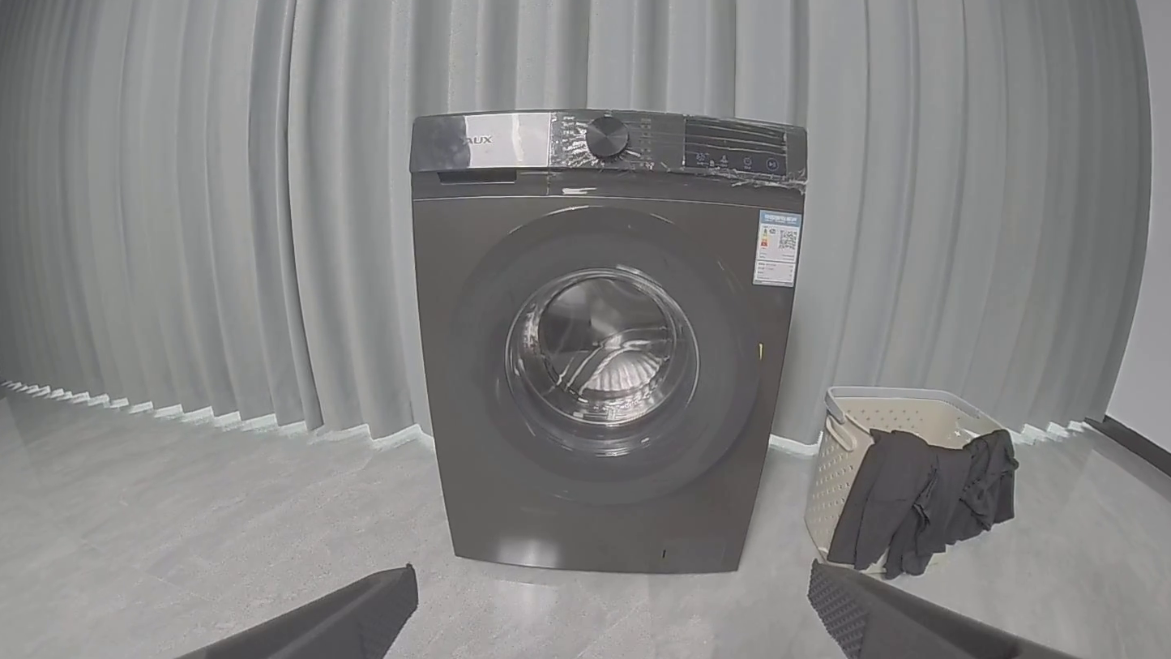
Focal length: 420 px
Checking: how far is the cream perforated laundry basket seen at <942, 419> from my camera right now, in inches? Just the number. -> 34.1
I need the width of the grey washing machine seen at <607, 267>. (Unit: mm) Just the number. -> 582
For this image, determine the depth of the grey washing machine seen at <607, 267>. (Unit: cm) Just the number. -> 58.8
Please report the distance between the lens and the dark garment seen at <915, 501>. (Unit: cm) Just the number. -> 62.8
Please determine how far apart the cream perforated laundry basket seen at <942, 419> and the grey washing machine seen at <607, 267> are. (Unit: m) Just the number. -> 0.923
